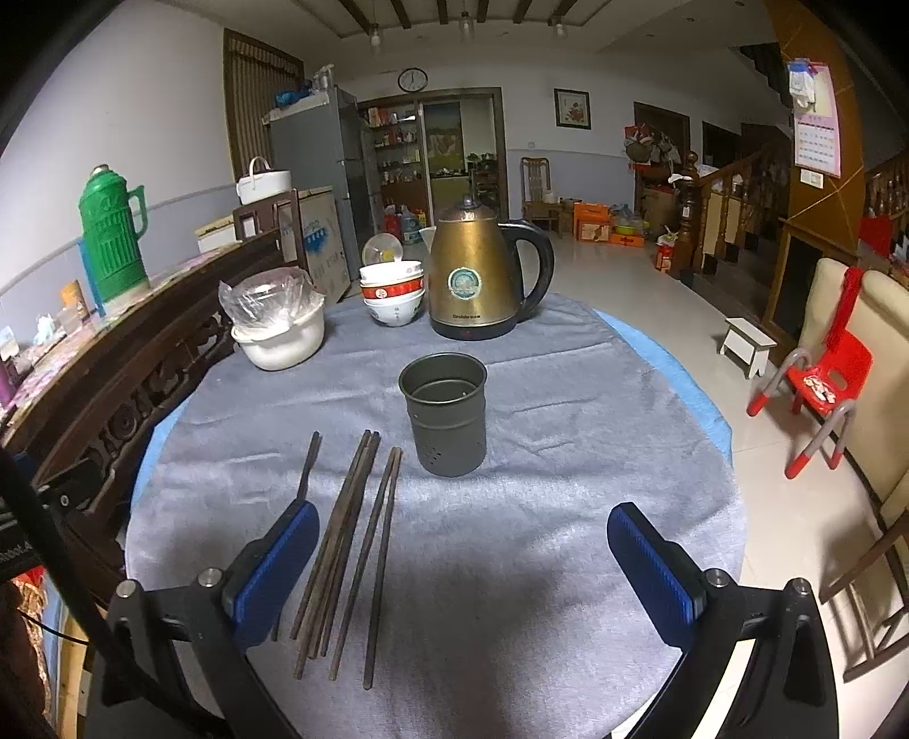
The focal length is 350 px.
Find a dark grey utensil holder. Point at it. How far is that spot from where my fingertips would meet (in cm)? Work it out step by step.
Where the fingertips would meet: pixel (463, 497), depth ≈ 12.9 cm
Dark grey utensil holder: pixel (443, 388), depth ≈ 36.3 cm
Forward = object depth - fingertip depth = 36.3 - 12.9 = 23.4 cm
Right of the fingertips ≈ -1.9 cm
Down from the fingertips ≈ -4.9 cm
Straight-line distance = √(forward² + right² + down²) = √(23.4² + (-1.9)² + (-4.9)²) = 24.0 cm
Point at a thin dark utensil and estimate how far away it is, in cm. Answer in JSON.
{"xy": [392, 486], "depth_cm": 35.0}
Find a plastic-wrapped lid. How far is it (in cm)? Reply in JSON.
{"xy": [266, 303], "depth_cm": 48.9}
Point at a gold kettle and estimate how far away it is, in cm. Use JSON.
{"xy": [478, 298], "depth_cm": 54.0}
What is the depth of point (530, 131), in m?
3.510
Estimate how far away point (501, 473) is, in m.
0.354
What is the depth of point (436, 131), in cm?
379.8
